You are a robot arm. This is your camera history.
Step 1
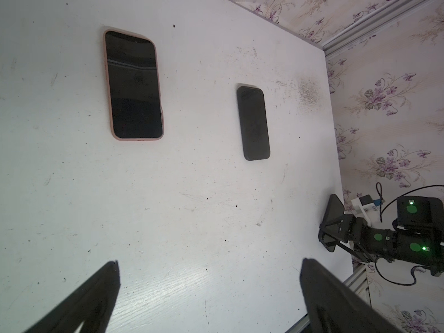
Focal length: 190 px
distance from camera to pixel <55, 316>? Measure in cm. approx. 5.9 centimetres
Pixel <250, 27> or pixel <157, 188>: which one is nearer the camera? pixel <157, 188>
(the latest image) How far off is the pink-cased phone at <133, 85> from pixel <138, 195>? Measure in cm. approx. 15.3 centimetres
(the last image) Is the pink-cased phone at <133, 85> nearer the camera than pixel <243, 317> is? yes
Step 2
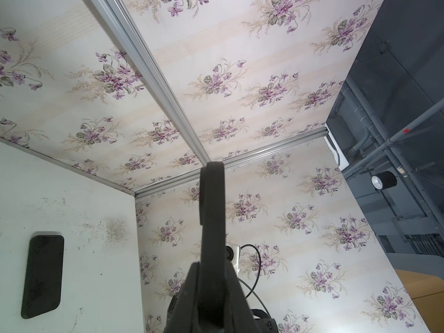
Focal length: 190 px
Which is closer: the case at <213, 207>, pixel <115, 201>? the case at <213, 207>
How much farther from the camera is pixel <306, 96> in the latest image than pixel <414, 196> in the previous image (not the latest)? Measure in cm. 27.1 centimetres
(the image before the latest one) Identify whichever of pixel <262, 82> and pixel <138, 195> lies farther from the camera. pixel <262, 82>
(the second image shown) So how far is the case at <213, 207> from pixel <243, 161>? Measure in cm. approx. 83.1 centimetres
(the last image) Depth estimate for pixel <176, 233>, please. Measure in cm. approx. 86.8 centimetres
